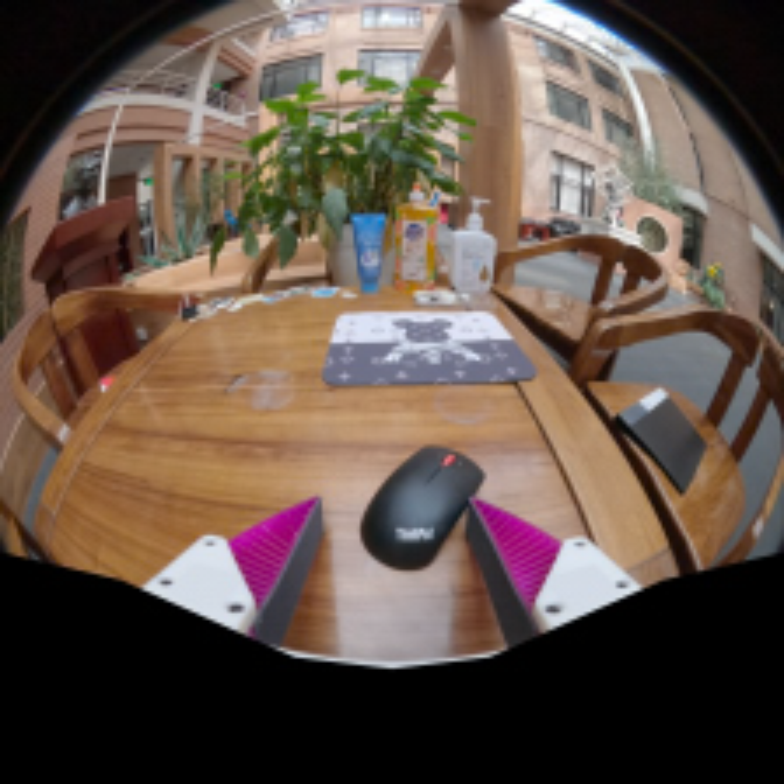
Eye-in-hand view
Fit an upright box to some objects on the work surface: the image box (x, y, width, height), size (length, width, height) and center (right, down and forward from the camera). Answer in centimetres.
black computer mouse: [360, 444, 123, 126], [8.6, 5.0, 3.4], [2.0, 7.4, 18.7] cm

